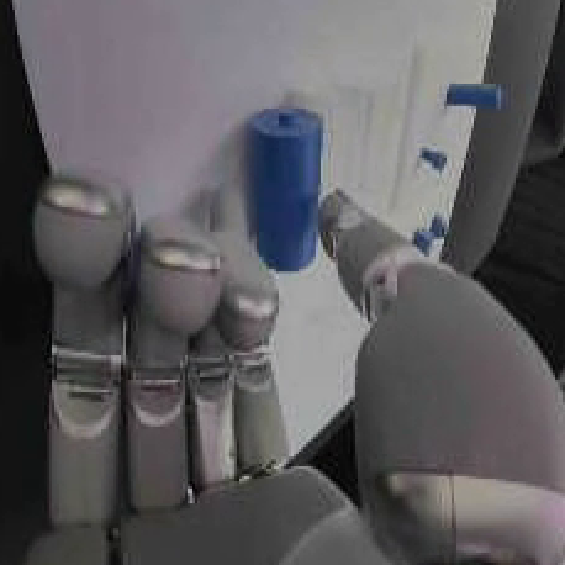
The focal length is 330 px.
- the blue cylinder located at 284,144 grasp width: 0.030 metres.
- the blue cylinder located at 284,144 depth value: 0.124 metres.
